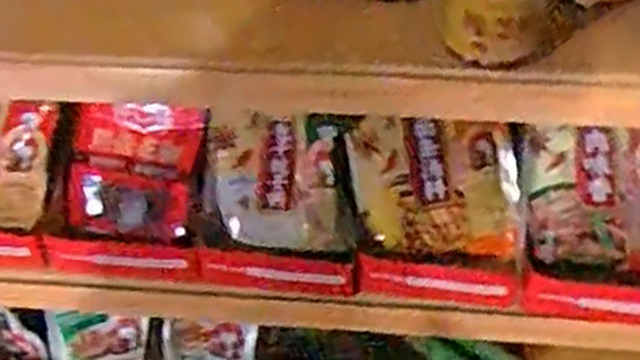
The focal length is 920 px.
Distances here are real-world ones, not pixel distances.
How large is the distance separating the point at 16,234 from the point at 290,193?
0.279 meters

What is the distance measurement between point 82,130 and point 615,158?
0.525 metres

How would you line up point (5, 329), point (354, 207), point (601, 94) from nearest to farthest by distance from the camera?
point (601, 94) → point (354, 207) → point (5, 329)

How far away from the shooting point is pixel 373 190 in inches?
35.38

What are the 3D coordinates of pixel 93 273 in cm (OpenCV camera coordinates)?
(-23.1, 9.5, 92.7)

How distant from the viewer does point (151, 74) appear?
703 millimetres

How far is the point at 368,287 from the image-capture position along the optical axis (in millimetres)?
903

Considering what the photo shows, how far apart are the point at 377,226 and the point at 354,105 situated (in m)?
0.225

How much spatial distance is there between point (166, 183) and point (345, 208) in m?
0.190

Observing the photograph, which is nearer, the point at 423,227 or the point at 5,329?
the point at 423,227

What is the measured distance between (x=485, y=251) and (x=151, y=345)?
436 millimetres

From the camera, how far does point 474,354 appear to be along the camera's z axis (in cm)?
99.7

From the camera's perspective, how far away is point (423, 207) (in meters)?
0.918

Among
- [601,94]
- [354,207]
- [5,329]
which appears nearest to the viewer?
[601,94]

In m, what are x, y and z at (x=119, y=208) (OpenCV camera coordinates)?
(-0.212, 0.031, 0.966)

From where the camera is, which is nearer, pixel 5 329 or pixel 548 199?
pixel 548 199

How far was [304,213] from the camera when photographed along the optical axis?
35.58 inches

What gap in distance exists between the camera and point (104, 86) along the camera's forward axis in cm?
72.5

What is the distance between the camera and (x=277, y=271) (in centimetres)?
90.3

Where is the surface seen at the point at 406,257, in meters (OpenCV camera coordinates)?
(0.085, 0.077, 0.918)

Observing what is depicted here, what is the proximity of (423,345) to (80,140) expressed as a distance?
42.1 centimetres

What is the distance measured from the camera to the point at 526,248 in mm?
905
